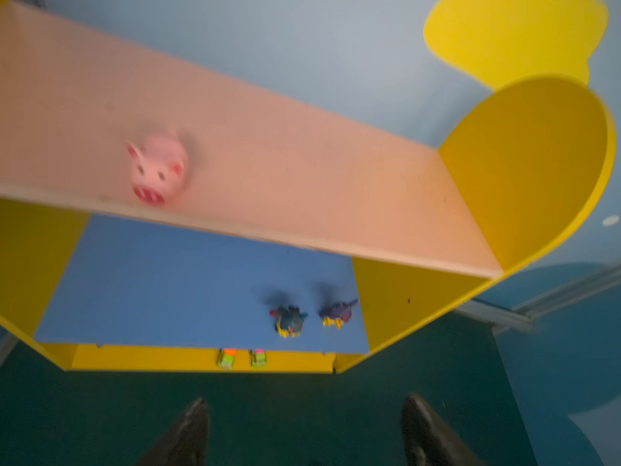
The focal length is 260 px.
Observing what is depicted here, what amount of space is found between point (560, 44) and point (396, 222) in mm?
343

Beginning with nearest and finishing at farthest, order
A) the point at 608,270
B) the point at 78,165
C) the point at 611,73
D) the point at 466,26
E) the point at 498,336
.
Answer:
1. the point at 78,165
2. the point at 466,26
3. the point at 611,73
4. the point at 608,270
5. the point at 498,336

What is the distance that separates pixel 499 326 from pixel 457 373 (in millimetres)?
297

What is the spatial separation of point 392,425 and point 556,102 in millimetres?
574

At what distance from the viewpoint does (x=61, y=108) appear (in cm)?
18.8

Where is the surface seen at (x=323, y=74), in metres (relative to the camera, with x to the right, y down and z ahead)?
(0.019, -0.217, 0.403)

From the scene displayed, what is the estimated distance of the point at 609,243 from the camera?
62.9cm

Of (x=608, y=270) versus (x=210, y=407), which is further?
(x=608, y=270)

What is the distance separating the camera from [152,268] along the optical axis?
397mm

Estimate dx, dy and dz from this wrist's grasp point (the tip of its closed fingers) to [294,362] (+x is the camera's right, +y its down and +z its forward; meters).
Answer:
(-0.032, 0.196, 0.436)

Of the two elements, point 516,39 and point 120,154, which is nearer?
point 120,154

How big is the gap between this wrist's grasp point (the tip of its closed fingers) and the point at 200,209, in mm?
135

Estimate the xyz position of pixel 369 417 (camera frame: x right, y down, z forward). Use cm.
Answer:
(12.4, 36.4, 52.9)

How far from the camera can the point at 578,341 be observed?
0.68 m

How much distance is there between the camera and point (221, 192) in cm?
19.4

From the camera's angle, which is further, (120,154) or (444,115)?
(444,115)

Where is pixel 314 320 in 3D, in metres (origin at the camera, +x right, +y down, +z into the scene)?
(0.006, 0.146, 0.452)

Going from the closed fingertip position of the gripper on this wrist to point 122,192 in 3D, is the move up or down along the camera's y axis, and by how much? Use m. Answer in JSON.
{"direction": "up", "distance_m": 0.081}

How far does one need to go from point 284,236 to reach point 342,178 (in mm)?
96

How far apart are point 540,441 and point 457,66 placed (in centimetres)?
86.5

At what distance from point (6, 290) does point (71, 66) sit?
224mm

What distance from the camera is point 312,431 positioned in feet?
1.55

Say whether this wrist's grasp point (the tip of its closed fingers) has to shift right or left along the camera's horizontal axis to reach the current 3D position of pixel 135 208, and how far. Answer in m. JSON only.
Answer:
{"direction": "left", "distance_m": 0.111}

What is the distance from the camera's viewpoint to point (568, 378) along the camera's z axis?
2.171 feet

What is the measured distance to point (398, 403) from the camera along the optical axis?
0.57 meters

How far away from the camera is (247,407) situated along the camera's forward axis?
18.03 inches

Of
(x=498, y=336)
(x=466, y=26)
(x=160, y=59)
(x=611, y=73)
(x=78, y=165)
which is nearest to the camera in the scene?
(x=78, y=165)
